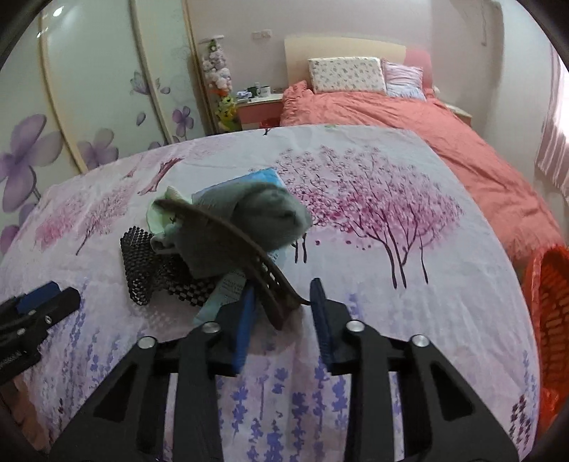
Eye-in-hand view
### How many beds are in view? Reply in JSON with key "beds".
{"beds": 1}

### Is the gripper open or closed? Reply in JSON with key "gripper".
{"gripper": "open"}

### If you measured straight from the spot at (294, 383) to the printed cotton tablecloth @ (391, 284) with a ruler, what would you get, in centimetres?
9.4 centimetres.

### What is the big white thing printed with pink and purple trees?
It is a tablecloth covering a table.

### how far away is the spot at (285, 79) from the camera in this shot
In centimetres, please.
176.2 centimetres.

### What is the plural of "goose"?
Geese

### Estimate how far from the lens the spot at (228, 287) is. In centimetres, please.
13.4 centimetres.

